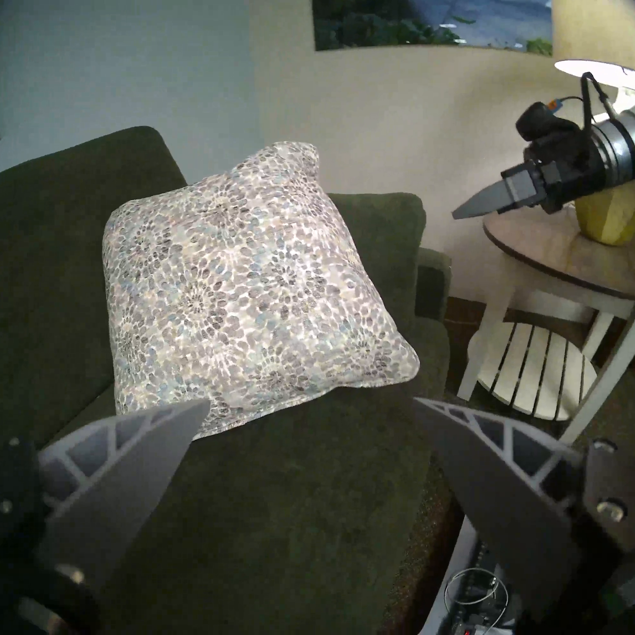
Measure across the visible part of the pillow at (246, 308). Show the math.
Physical size ≈ 34.3 cm
Edge pixels: (210, 176), (274, 411)
Size in the image = √((274 − 210)² + (411 − 176)²) = 244 px
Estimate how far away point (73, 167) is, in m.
0.525
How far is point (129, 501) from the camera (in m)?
0.072
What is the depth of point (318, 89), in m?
1.314
